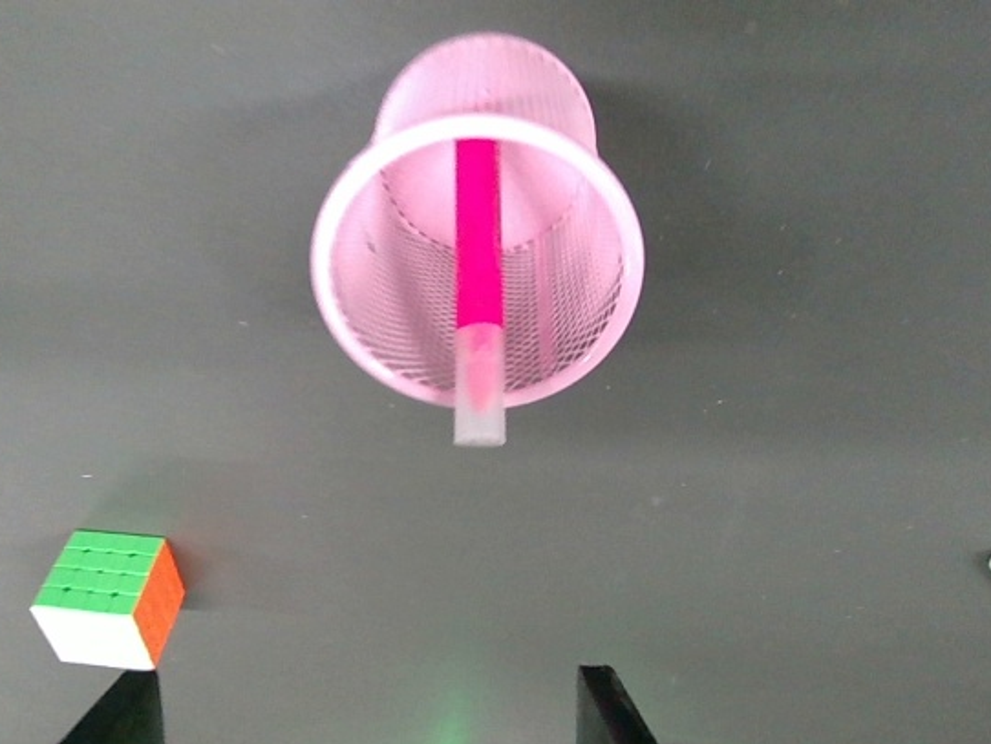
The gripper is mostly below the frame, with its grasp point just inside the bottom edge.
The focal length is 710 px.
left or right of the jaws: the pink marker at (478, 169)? right
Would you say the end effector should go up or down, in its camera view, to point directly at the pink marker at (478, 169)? up
